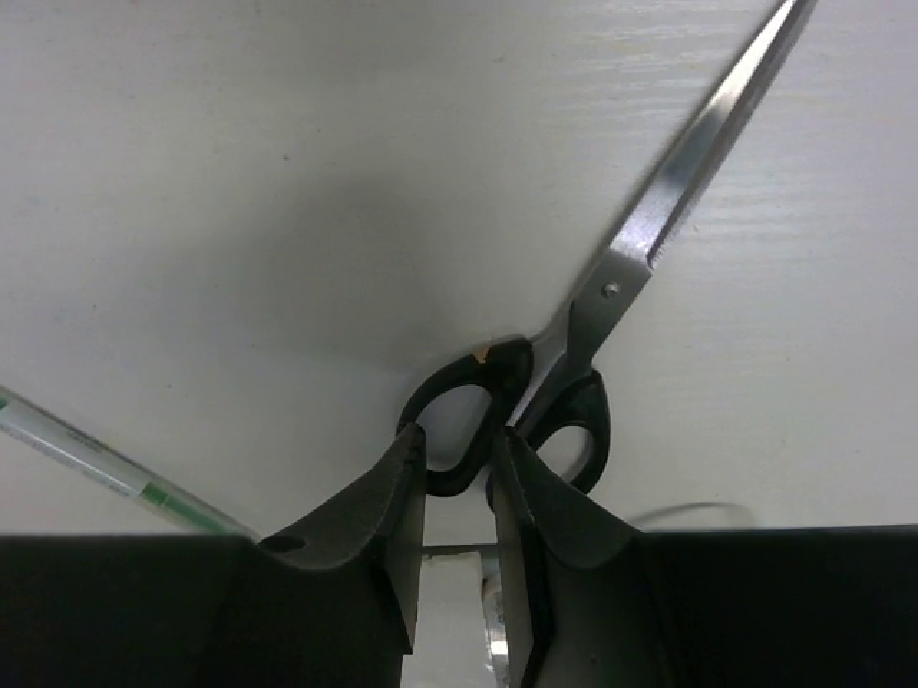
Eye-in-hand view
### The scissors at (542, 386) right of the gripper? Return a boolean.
true

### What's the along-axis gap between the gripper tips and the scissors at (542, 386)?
1.9cm forward.

